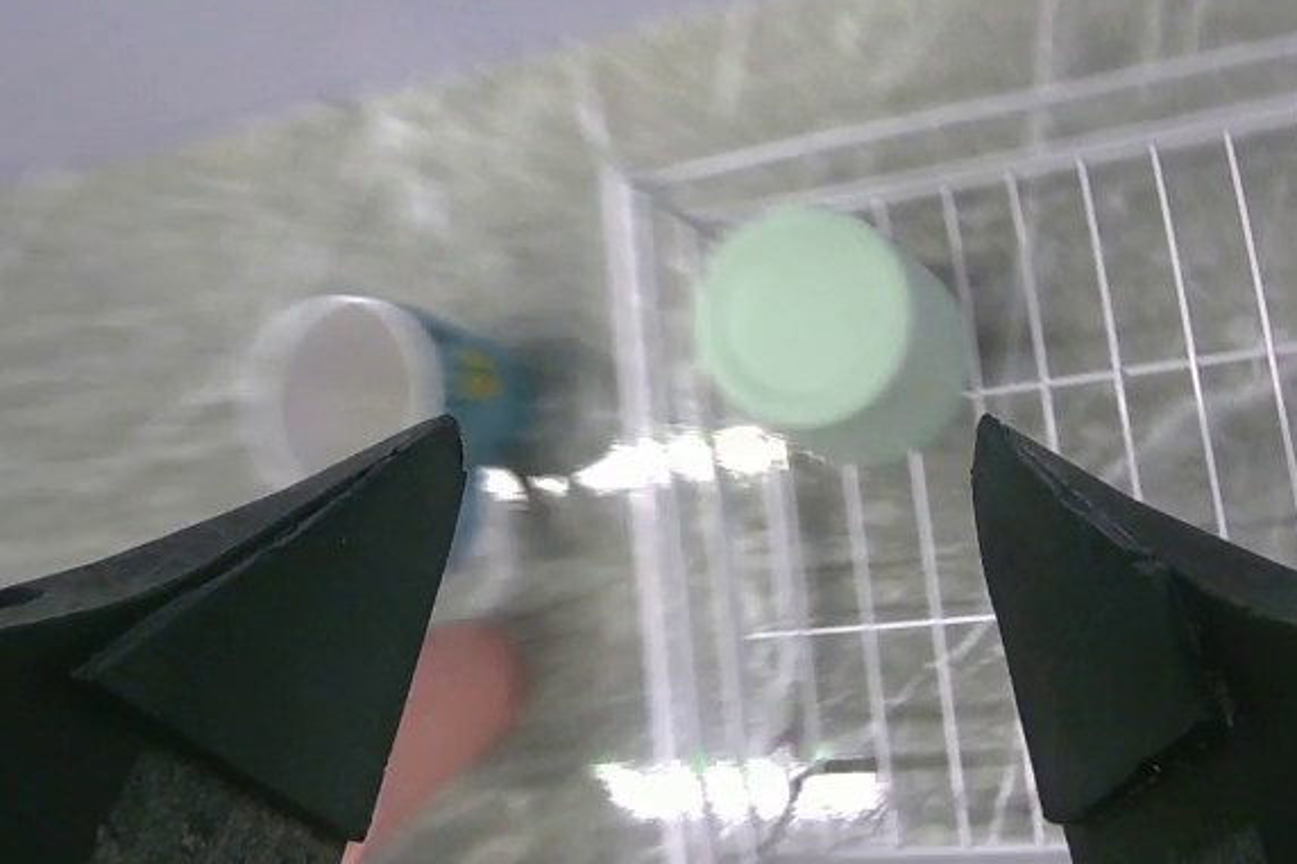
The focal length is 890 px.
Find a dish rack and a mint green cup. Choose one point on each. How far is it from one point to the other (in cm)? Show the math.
Dish rack: pixel (1191, 252), depth ≈ 37.4 cm
Mint green cup: pixel (833, 339), depth ≈ 23.2 cm
Difference across the image ≈ 17.0 cm
Depth difference = 37.4 - 23.2 = 14.2 cm
Distance = sqrt(difference across the image^2 + depth difference^2) = sqrt(17.0^2 + 14.2^2) = 22.2 cm
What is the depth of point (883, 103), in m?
0.415
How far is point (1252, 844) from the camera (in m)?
0.070
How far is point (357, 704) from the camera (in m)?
0.112
